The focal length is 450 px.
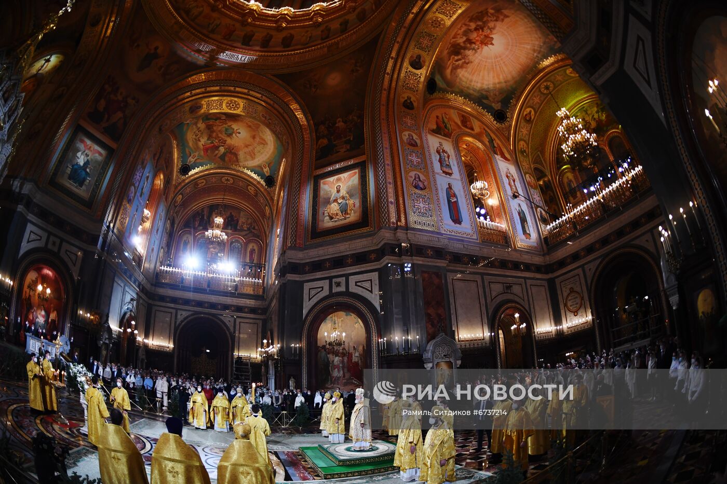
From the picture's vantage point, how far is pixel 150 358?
2295cm

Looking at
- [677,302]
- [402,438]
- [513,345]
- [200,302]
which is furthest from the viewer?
[200,302]

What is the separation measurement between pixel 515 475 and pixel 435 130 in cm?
1709

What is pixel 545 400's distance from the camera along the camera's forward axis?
905 cm

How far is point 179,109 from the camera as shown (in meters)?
20.4

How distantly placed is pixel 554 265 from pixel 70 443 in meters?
18.0

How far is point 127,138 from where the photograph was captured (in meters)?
18.0

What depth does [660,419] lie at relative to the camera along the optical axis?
25.7 feet

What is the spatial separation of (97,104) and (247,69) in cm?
656

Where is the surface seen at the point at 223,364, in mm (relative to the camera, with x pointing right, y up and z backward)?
(-7962, -7002, -25703)

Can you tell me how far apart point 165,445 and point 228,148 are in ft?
75.4

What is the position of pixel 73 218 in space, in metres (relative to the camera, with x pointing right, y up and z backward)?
(-10.05, 0.81, -15.68)

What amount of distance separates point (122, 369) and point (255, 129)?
13.5 metres

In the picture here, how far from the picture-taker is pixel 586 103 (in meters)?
19.5

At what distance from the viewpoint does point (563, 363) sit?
672 inches

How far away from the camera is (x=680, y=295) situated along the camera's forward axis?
32.8 feet

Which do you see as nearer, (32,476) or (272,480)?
(272,480)

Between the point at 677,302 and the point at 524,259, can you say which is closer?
the point at 677,302

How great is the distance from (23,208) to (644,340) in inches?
776

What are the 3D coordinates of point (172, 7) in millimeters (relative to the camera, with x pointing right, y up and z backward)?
(-7347, 9031, -17344)

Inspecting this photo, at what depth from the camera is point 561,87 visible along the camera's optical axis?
1994 cm

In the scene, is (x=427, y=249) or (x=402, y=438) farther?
(x=427, y=249)

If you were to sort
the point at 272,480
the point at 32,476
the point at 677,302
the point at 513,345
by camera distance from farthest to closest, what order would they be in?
the point at 513,345
the point at 677,302
the point at 32,476
the point at 272,480
